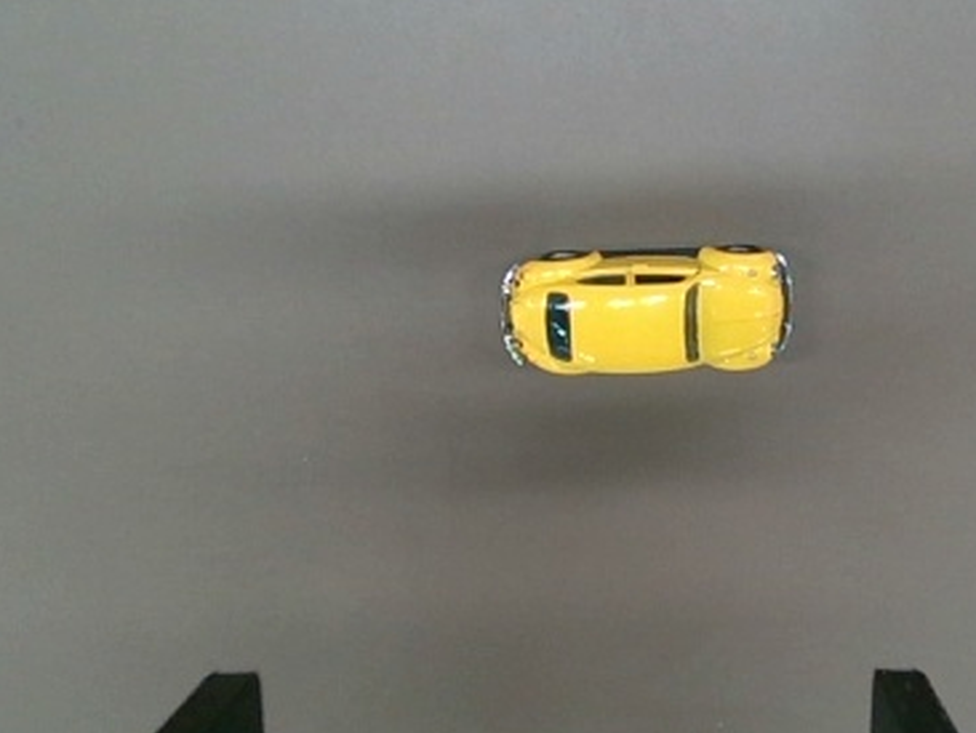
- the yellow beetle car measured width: 1.8 inches
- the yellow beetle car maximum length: 4.3 inches
